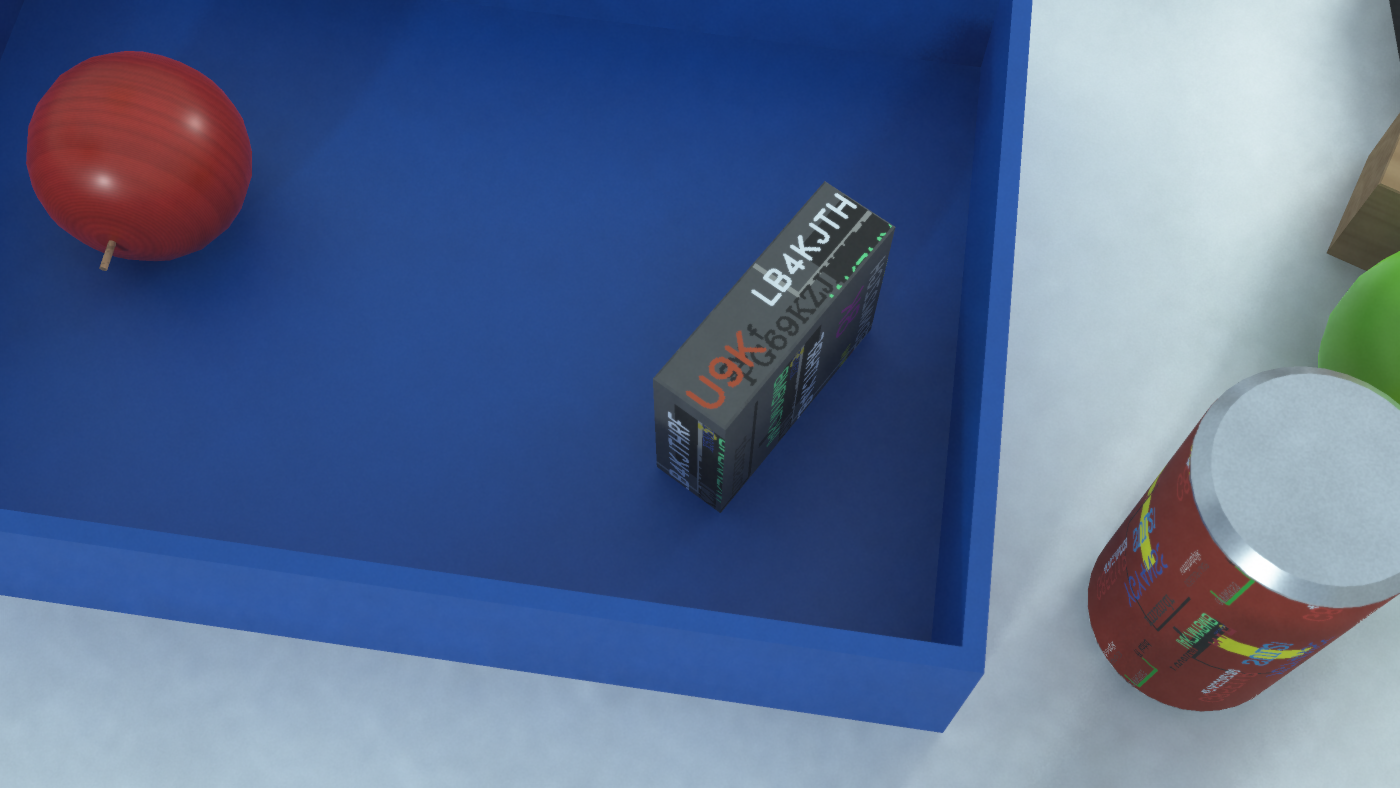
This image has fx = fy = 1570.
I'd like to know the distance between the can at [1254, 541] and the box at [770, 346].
About 14.8 centimeters, straight-line.
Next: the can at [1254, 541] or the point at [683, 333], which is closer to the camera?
The can at [1254, 541], by the look of it.
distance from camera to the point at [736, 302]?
About 47.0 centimeters.
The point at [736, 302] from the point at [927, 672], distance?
About 12.3 centimeters, straight-line.
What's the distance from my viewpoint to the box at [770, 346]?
Roughly 46.4 centimeters.
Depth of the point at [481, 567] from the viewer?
About 51.0 centimeters.
